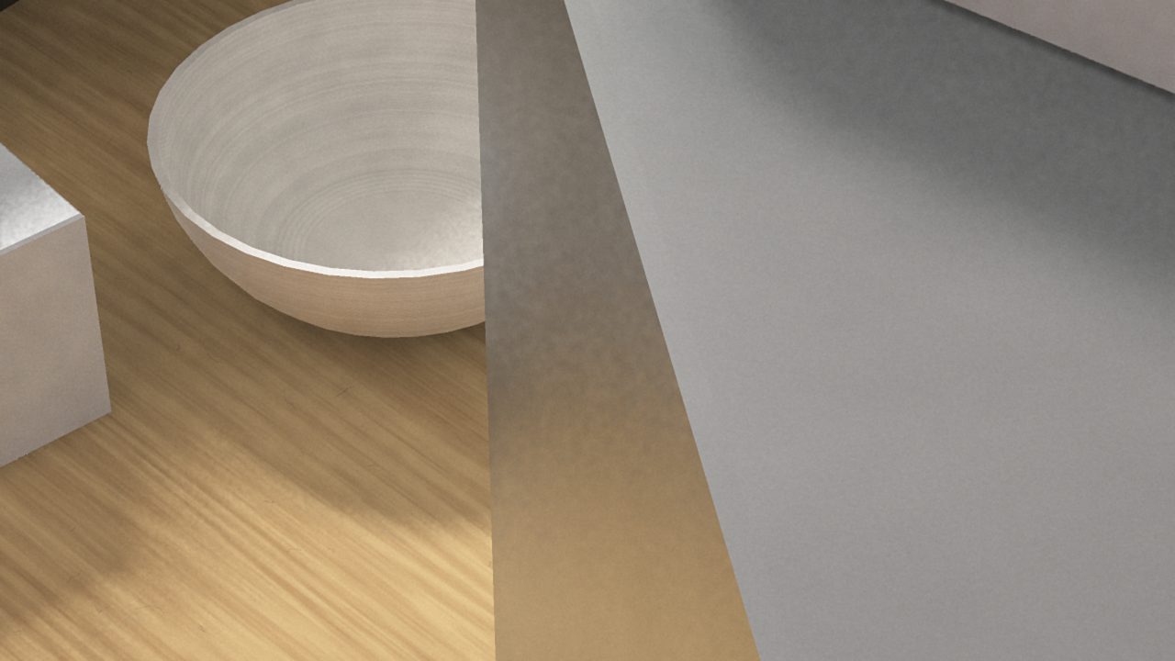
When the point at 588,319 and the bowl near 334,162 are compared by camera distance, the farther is the bowl near 334,162.
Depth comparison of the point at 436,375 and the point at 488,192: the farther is the point at 436,375.
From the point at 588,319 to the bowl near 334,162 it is 48.6 centimetres.
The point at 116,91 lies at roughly 100.7 centimetres from the camera.
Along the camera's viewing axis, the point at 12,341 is 84.3 centimetres out.
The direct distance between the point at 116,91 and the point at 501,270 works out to 42.7 centimetres.
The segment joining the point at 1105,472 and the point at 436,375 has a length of 52.0 centimetres.
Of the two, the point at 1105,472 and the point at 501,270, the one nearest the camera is the point at 1105,472.
